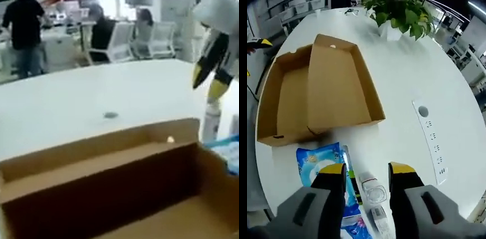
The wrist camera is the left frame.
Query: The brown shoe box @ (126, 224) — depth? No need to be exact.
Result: 30 cm
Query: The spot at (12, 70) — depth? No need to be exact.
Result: 276 cm
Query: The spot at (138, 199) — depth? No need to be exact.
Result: 32 cm
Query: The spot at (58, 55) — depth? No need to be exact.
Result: 304 cm
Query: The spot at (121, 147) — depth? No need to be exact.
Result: 46 cm
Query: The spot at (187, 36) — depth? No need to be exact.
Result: 362 cm
